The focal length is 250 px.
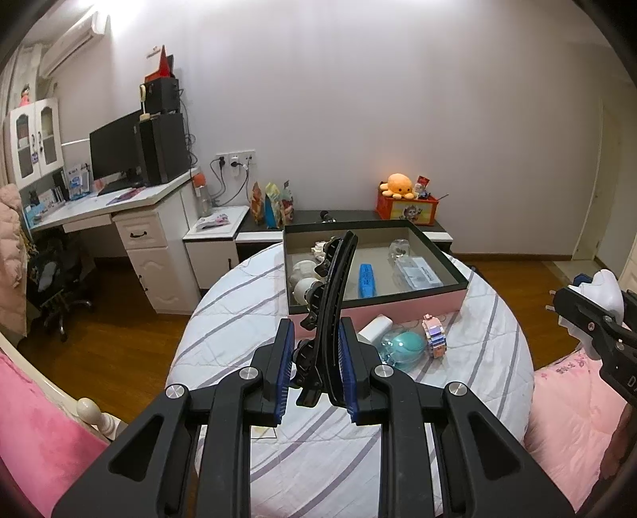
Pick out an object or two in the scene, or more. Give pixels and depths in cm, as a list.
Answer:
- striped tablecloth (246, 318): 35.1 cm
- small pink block toy (435, 337): 26.7 cm
- blue bar (367, 279): 40.0 cm
- long curved black hair clip (333, 303): 11.5 cm
- white block (376, 326): 29.6 cm

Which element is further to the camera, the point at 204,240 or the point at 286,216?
the point at 286,216

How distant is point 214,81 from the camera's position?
40.32 inches

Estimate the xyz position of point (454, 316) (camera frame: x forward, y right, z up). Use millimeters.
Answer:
(341, 229, -86)

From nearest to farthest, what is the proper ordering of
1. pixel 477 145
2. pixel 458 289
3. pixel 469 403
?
pixel 469 403
pixel 458 289
pixel 477 145

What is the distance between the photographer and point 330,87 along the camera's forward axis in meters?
1.082

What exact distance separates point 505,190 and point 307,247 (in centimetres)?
177.5

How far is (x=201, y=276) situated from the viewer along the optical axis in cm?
130.5

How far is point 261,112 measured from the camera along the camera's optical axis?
1157mm

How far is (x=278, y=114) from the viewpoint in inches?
45.93

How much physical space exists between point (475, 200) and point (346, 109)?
1086 mm

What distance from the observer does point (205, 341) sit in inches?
12.21

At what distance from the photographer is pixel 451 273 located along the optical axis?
1.196 feet

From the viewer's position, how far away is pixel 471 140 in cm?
120.1

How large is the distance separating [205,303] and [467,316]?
435mm

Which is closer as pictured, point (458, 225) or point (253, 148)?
point (253, 148)

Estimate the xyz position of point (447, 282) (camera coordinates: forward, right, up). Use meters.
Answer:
(0.372, 0.229, -0.034)

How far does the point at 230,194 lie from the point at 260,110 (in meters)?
0.545
